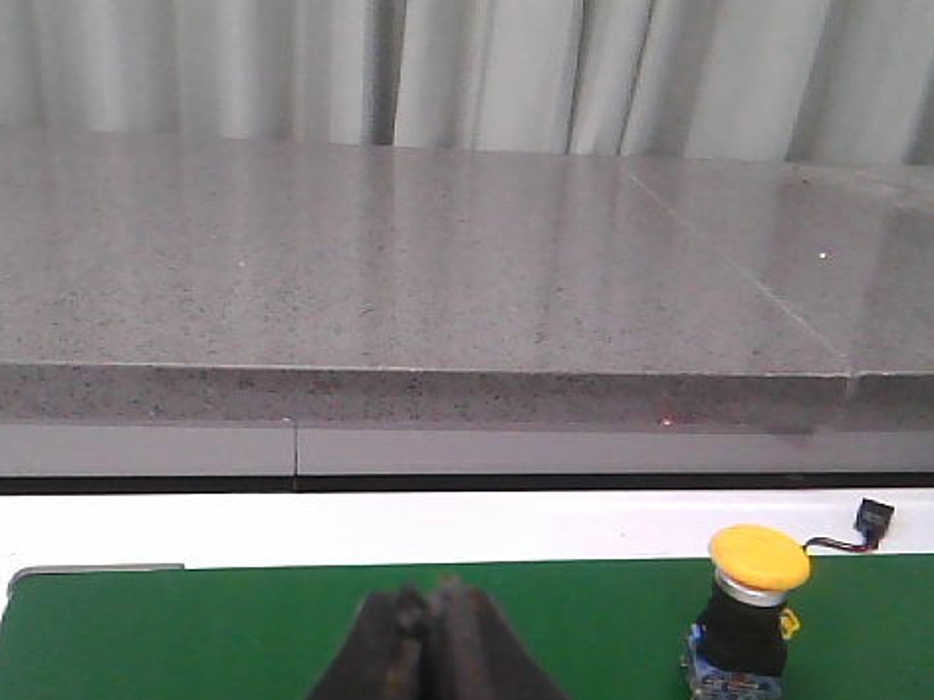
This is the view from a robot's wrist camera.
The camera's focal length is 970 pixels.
In the real world, how wide is the yellow button, in meters? A rough figure will do. Answer: 0.04 m
The yellow button is how far from the camera, in meters? A rough figure will do. Answer: 0.39 m
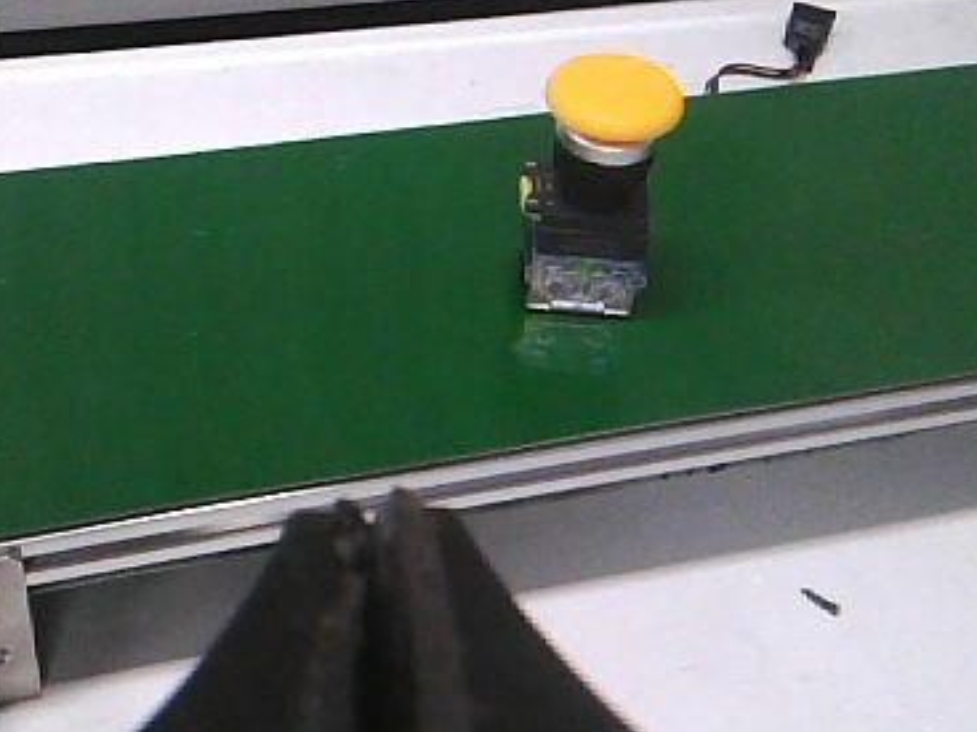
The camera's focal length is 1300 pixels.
The yellow button is how far from the camera, in meters? A rough figure will do. Answer: 0.36 m
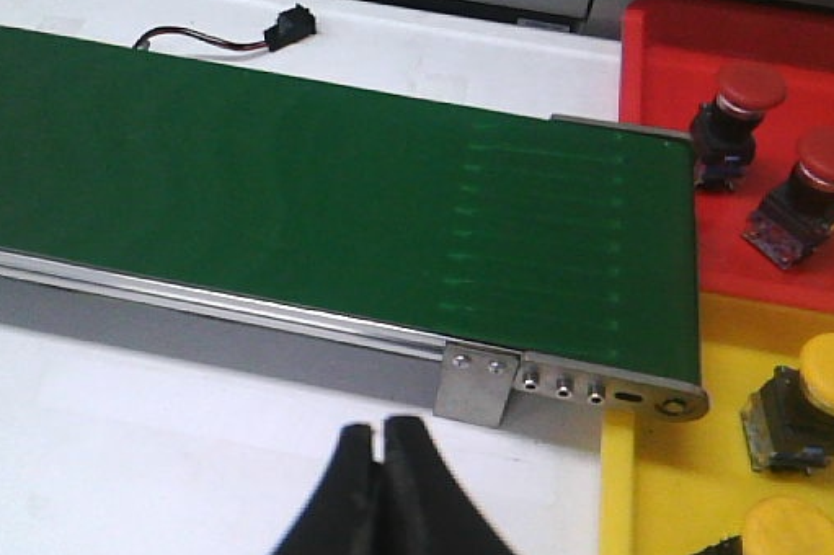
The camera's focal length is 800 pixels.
The red button at <756, 87> is how far from the camera, in meters? A rough figure will do. Answer: 0.44 m
